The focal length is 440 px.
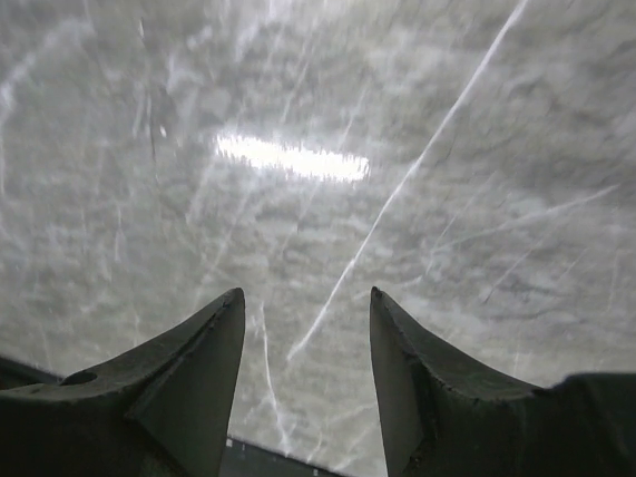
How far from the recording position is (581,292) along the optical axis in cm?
22.9

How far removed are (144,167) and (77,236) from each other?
0.308 feet

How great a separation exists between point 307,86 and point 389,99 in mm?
43

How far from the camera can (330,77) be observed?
0.735 ft

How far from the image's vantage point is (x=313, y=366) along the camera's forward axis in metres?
0.309

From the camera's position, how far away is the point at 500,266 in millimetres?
237

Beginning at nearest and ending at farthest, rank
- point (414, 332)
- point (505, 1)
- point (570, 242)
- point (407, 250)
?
point (414, 332) → point (505, 1) → point (570, 242) → point (407, 250)

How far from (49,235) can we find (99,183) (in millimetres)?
78

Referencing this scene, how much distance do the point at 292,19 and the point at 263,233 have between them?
12.2cm

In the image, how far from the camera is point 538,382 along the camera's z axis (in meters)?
0.259

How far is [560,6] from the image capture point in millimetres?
183

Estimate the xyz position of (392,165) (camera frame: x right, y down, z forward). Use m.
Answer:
(0.040, -0.039, 0.233)

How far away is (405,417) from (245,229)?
209mm

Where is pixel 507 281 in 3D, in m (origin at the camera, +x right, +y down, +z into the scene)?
(0.104, 0.024, 0.240)

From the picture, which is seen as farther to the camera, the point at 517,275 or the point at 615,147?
the point at 517,275

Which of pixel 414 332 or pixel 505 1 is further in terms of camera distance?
pixel 505 1

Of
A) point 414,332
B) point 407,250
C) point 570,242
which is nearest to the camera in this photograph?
point 414,332

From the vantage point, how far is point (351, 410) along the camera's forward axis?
0.316 metres

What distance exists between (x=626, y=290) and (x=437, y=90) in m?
0.141

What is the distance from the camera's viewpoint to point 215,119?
0.832 ft

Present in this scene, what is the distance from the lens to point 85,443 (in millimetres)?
52

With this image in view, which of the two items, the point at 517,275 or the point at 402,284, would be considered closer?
the point at 517,275

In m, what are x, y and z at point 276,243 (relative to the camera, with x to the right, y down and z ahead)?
(-0.026, 0.003, 0.276)
